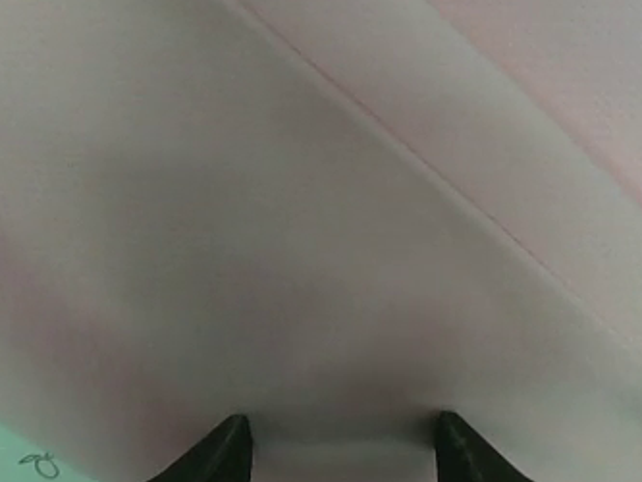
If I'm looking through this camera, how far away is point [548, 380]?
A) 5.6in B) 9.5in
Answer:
A) 5.6in
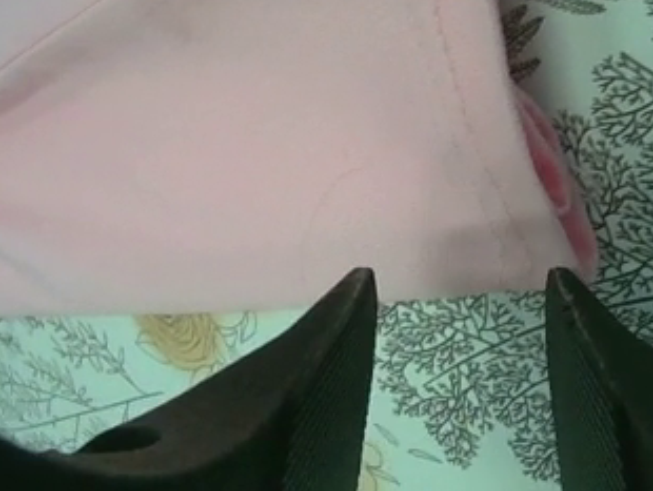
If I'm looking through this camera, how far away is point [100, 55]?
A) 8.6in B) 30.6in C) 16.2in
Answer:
A) 8.6in
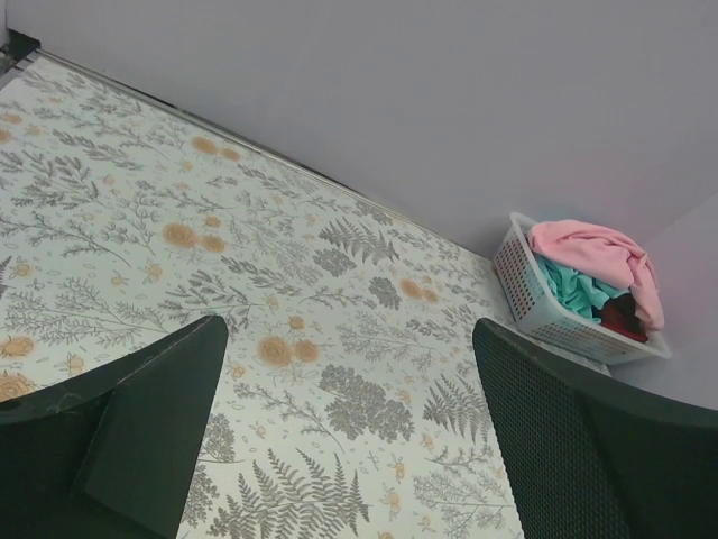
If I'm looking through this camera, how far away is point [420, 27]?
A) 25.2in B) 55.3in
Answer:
A) 25.2in
